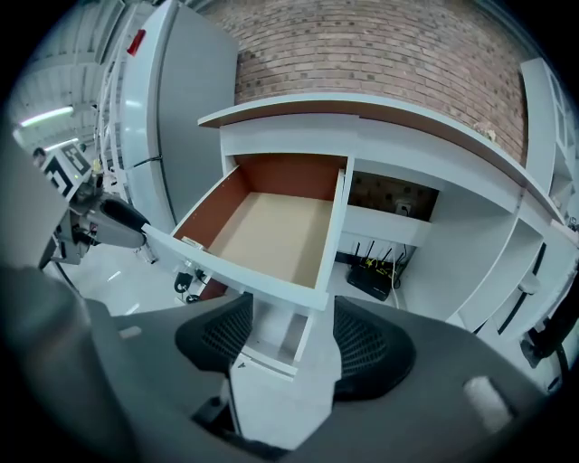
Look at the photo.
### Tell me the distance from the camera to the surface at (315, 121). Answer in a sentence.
From where the picture was taken, the surface at (315, 121) is about 215 millimeters away.

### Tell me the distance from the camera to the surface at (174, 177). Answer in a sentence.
From where the picture was taken, the surface at (174, 177) is about 462 millimeters away.

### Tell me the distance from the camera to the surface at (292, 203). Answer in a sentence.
From where the picture was taken, the surface at (292, 203) is about 369 millimeters away.

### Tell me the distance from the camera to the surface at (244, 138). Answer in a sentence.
From where the picture was taken, the surface at (244, 138) is about 274 millimeters away.

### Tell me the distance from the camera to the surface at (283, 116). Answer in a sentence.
From where the picture was taken, the surface at (283, 116) is about 227 millimeters away.

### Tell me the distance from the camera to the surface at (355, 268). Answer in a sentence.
From where the picture was taken, the surface at (355, 268) is about 799 millimeters away.

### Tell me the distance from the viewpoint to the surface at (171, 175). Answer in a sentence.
The surface at (171, 175) appears at a camera distance of 447 millimeters.

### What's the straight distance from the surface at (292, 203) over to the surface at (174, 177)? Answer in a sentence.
As the crow flies, the surface at (292, 203) to the surface at (174, 177) is 538 millimeters.

